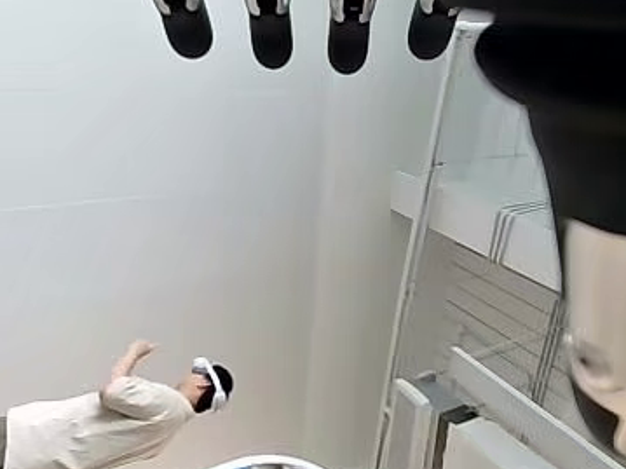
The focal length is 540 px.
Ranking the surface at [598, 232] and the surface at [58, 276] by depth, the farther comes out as the surface at [58, 276].
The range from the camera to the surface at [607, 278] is 15 cm.
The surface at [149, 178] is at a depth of 213 cm.
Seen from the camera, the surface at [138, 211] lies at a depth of 216 cm.
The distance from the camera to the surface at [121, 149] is 205 cm.
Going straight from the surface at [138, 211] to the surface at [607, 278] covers 215 cm.
